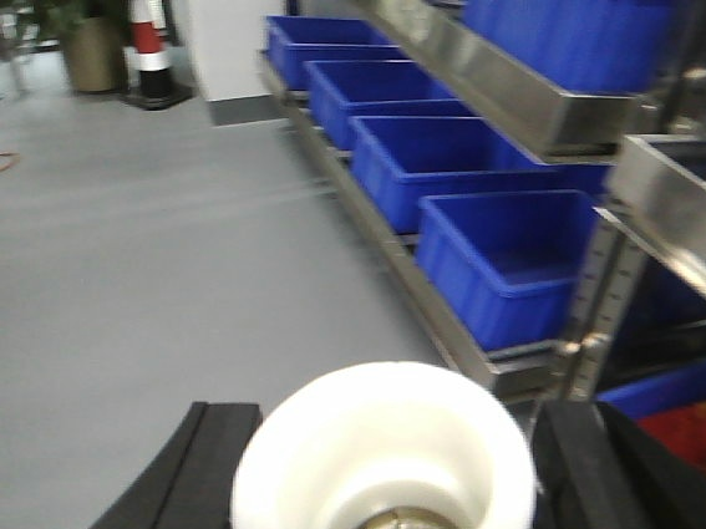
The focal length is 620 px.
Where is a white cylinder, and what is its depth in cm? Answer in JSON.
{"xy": [375, 438], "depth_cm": 11.4}
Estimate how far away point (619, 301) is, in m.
1.012
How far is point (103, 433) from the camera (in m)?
1.444
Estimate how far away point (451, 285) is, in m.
1.277
